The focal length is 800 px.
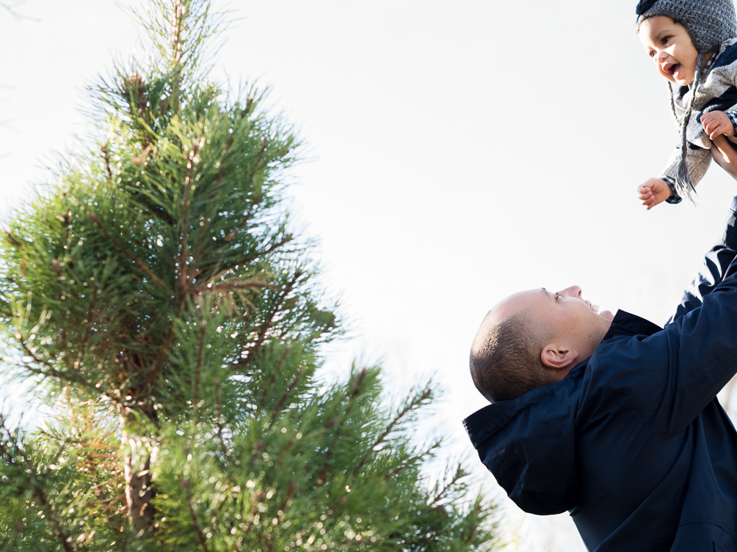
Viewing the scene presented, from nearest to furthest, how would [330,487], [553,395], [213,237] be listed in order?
1. [553,395]
2. [330,487]
3. [213,237]

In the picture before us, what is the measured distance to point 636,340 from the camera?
171 cm

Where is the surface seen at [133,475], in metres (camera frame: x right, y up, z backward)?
(-0.81, -0.69, -2.80)

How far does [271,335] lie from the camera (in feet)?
10.1

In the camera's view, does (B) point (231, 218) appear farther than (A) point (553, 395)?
Yes

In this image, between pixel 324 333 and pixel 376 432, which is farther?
pixel 324 333

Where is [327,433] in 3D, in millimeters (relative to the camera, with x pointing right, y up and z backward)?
(-127, -497, -2516)

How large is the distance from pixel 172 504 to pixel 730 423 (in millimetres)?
1509

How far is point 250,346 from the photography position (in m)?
3.00

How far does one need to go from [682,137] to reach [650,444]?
1.04 m

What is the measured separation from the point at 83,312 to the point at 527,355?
156 centimetres

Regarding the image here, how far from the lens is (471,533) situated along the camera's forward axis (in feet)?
8.92

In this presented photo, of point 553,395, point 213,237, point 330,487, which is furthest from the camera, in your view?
point 213,237

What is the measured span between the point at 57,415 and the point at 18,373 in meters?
0.21

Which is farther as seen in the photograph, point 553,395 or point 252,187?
point 252,187

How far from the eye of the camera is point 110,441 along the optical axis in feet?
9.06

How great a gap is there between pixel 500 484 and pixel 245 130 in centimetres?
167

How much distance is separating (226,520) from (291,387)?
1.68 feet

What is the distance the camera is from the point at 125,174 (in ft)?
9.81

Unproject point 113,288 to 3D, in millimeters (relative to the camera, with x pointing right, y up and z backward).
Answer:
(-866, -44, -2782)

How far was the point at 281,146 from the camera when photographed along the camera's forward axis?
3.17 metres

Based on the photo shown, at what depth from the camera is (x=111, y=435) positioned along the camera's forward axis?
2.87 metres

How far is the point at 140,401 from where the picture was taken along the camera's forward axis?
2.94m
